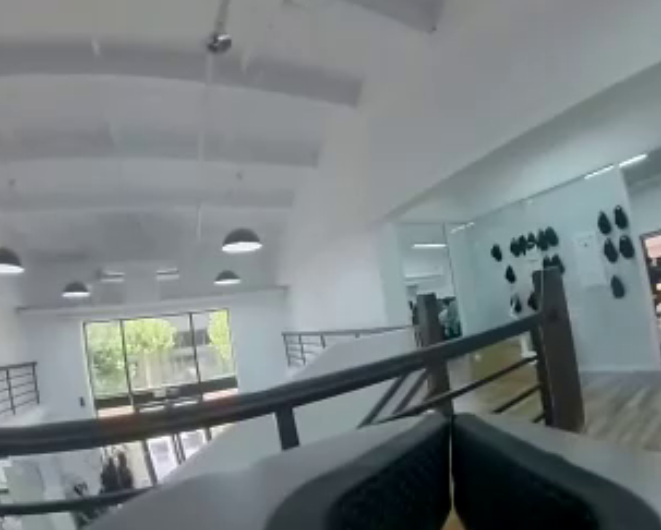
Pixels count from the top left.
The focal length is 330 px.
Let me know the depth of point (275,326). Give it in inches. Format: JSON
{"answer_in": 274.9}

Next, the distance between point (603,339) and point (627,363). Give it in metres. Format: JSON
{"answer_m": 0.394}

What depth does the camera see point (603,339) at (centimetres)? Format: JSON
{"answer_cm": 280.8}

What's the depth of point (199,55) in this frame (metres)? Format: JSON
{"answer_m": 3.029}

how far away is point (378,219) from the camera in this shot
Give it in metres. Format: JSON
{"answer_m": 3.626}

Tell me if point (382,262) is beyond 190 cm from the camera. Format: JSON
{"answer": true}

